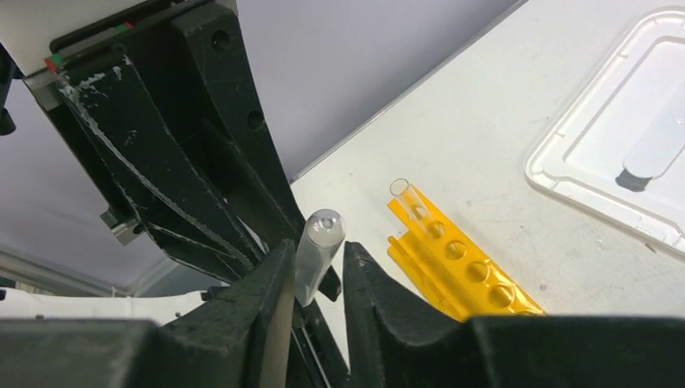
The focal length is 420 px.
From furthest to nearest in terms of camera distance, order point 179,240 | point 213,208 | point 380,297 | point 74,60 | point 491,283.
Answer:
1. point 491,283
2. point 179,240
3. point 213,208
4. point 74,60
5. point 380,297

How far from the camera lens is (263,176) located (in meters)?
0.164

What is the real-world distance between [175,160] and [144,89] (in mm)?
26

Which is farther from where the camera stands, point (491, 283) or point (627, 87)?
point (627, 87)

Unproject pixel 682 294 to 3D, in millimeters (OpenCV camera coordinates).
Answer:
(323, 96, 406)

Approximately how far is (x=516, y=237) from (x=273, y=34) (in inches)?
16.35

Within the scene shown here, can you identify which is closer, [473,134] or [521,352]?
[521,352]

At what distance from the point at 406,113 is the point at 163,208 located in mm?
547

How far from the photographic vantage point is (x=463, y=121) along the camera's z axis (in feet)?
2.025

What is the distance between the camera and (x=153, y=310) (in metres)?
0.415

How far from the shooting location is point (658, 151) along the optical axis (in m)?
0.476

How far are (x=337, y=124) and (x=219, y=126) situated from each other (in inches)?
23.55

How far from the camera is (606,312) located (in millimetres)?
426

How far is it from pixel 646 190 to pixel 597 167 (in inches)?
2.13

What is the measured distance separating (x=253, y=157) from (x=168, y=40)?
1.99 inches

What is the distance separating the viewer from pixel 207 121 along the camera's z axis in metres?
0.163

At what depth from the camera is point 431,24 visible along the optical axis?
0.691 m

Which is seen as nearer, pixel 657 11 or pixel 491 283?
pixel 491 283

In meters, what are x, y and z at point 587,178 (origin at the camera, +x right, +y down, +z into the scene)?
(0.283, -0.018, 0.493)

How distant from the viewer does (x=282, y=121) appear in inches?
27.20

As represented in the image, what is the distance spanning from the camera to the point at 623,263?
1.447 feet

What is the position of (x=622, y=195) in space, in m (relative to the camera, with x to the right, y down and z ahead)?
(0.306, 0.002, 0.467)

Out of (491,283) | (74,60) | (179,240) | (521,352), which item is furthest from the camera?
(491,283)
